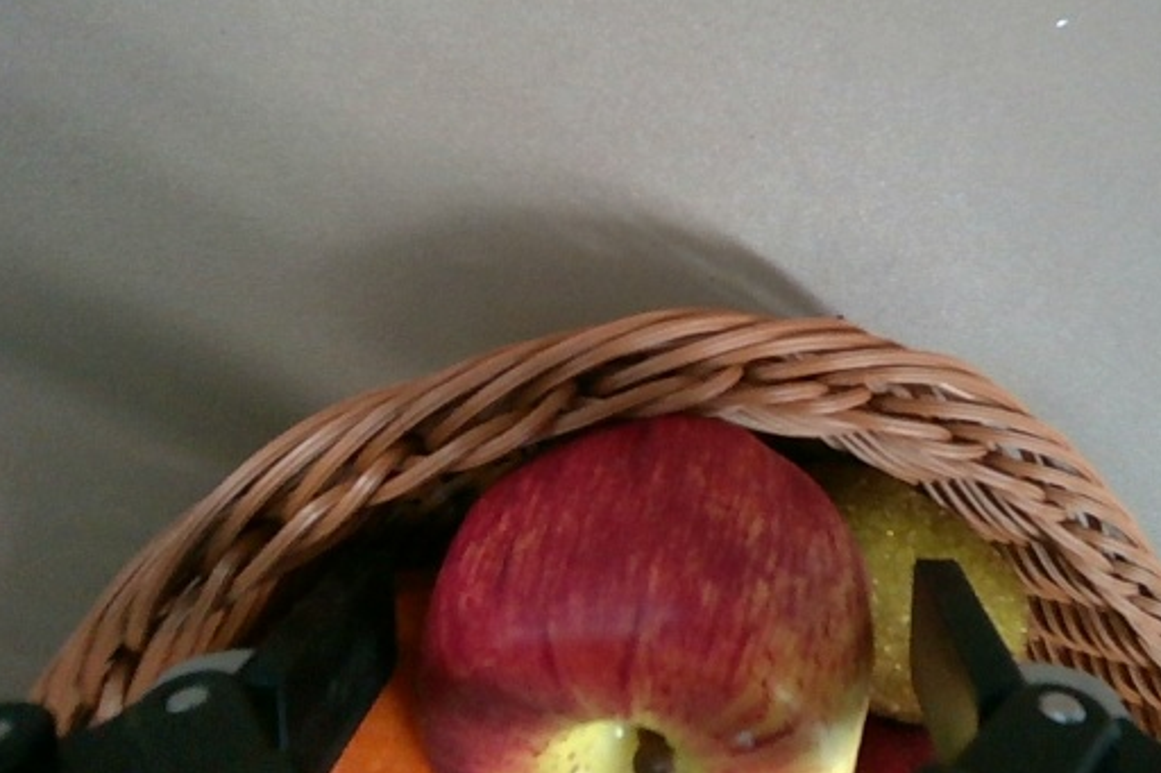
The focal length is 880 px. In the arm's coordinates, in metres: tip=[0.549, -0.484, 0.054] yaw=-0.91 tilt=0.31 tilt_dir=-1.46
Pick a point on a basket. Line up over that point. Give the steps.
Basket: pixel (388, 461)
Where the gripper would land: (655, 609)
Error right in the picture: about -0.043 m
Error up in the picture: about 0.040 m
Picture right, in the arm's axes = (cos(yaw), sin(yaw)) = (cos(-0.91), sin(-0.91)) = (0.614, -0.790)
Picture up, in the arm's axes = (-sin(yaw), cos(yaw)) = (0.790, 0.614)
Move = error right * picture right + error up * picture up = -0.043 * (0.614, -0.790) + 0.040 * (0.790, 0.614) = (0.005, 0.059) m
Goal = tip + move = (0.549, -0.484) + (0.005, 0.059) = (0.554, -0.425) m
Length of the move = sqrt(0.005^2 + 0.059^2) = 0.059 m
Already lined up (within 0.02 m)? 0.059 >= 0.02, so no
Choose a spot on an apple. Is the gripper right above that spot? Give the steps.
Apple: pixel (649, 640)
Where the gripper would land: (655, 609)
Error right in the picture: about -0.009 m
Error up in the picture: about 0.026 m, after correcting for the viewing angle (in raw pixels, the point is below the landing spot)
Picture right, in the arm's axes = (cos(yaw), sin(yaw)) = (cos(-0.91), sin(-0.91)) = (0.614, -0.790)
Picture up, in the arm's axes = (-sin(yaw), cos(yaw)) = (0.790, 0.614)
Move = error right * picture right + error up * picture up = -0.009 * (0.614, -0.790) + 0.026 * (0.790, 0.614) = (0.015, 0.023) m
Goal = tip + move = (0.549, -0.484) + (0.015, 0.023) = (0.564, -0.461) m
Length of the move = sqrt(0.015^2 + 0.023^2) = 0.027 m
Lined up (within 0.02 m)? 0.027 >= 0.02, so no
